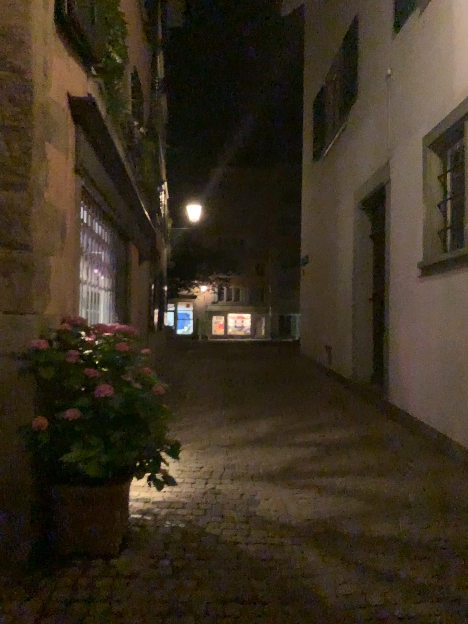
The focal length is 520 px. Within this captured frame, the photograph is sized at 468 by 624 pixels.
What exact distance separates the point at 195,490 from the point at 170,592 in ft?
4.52

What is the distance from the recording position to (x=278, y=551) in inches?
120

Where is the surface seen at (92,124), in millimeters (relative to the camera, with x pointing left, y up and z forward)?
(1003, 1292, 3729)

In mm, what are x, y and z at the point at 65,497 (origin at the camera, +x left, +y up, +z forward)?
(914, -1050, 2854)

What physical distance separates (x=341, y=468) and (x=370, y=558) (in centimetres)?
153

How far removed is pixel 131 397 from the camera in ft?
10.0

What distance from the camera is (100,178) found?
4086 millimetres

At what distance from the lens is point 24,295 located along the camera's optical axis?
9.43 feet

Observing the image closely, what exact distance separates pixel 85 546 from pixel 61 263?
1.69m

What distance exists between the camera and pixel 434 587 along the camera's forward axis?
2.70m

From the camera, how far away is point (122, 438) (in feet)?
9.64

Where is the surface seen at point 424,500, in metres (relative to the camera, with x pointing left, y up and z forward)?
(-1.39, -1.41, 3.79)

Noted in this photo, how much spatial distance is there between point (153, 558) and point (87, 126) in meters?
2.84

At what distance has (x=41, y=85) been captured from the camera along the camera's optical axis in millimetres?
2986

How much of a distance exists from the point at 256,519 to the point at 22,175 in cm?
258

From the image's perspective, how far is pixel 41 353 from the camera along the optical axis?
2.81 metres

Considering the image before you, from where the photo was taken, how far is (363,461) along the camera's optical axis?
4.67 metres

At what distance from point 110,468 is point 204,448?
89.7 inches
